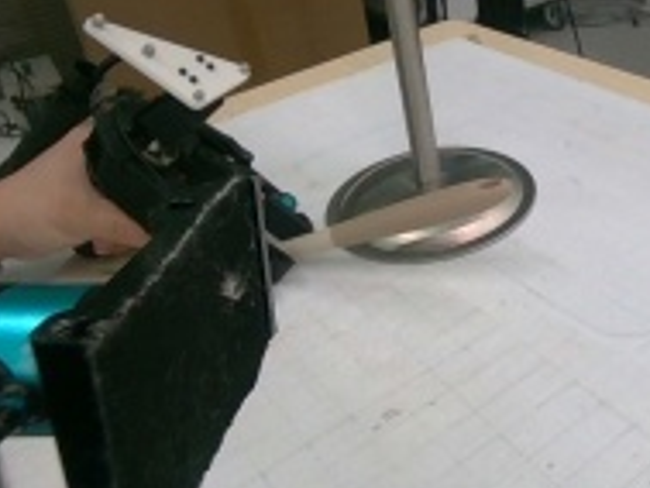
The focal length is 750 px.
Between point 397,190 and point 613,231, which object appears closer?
point 613,231

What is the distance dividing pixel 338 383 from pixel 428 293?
0.265 feet

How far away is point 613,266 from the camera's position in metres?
0.422

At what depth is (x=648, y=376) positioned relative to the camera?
0.349 m

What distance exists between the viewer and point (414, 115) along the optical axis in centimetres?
48.8

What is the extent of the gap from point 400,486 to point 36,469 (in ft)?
0.598

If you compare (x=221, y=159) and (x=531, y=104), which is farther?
(x=531, y=104)

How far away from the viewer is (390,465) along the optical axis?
0.349 metres

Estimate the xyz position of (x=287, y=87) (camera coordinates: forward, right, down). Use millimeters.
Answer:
(765, -35, -158)

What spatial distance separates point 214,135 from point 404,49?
0.442 feet

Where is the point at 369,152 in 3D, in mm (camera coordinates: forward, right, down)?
(609, 38, -74)

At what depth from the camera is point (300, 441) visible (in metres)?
0.375

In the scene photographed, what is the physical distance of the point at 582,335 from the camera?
1.258ft

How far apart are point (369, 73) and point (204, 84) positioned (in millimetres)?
348

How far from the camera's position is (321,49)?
243.2cm

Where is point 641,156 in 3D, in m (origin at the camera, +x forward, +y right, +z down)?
(0.514, 0.231, -0.063)

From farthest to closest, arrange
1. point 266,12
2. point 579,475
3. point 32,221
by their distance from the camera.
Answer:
point 266,12, point 32,221, point 579,475

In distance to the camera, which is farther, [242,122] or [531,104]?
[242,122]

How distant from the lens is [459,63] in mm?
734

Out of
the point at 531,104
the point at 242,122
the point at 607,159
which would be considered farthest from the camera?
the point at 242,122

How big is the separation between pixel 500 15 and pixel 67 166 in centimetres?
117.2

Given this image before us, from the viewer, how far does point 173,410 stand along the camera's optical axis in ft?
0.262

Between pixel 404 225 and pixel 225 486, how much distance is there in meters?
0.183
